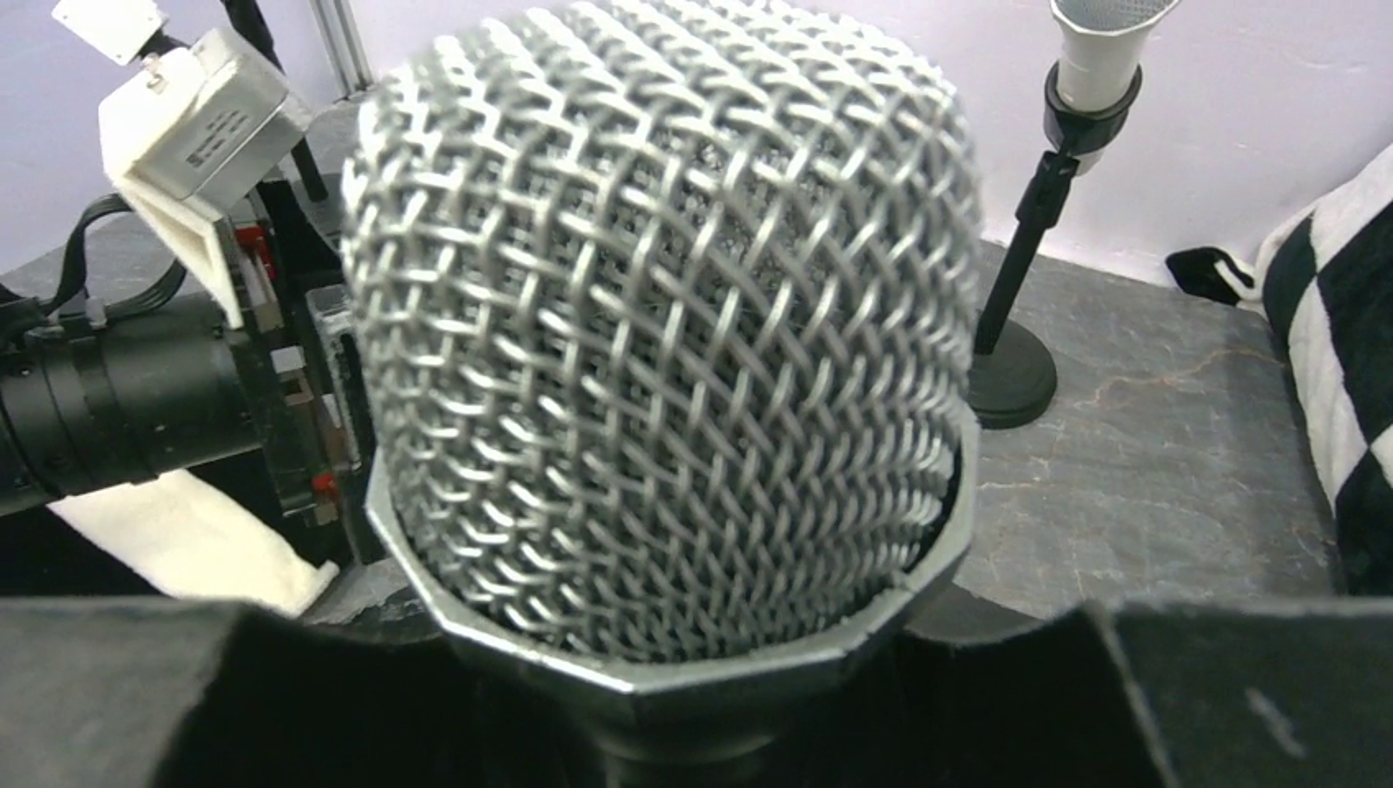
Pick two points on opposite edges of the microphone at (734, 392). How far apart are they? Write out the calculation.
True size: about 5.1 cm
Edges: (368, 392), (963, 392)
Size in the image = 963 - 368 = 595 px
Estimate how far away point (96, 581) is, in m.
0.354
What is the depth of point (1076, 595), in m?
0.389
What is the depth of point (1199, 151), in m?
0.545
